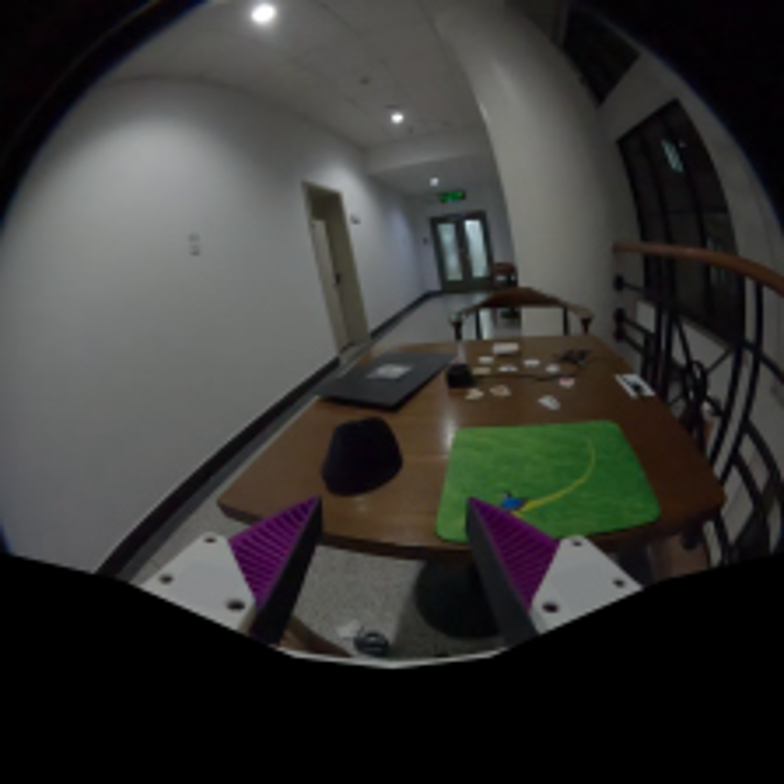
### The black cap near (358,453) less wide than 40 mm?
no

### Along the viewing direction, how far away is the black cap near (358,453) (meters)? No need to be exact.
0.37 m

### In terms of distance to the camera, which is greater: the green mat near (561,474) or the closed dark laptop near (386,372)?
the closed dark laptop

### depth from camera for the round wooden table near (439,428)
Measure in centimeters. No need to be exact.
47 cm

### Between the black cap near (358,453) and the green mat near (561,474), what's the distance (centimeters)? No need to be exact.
25 cm

